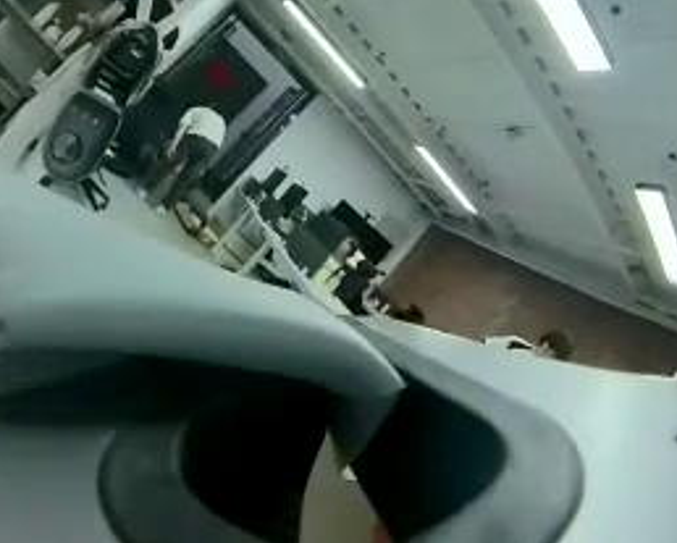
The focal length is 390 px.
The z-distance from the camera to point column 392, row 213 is 5.021m.
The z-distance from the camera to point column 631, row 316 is 3.921m.
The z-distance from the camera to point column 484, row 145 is 3.945m.
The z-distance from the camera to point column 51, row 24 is 1.955m.
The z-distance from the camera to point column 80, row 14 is 2.007m.
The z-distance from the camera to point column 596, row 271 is 4.210m.
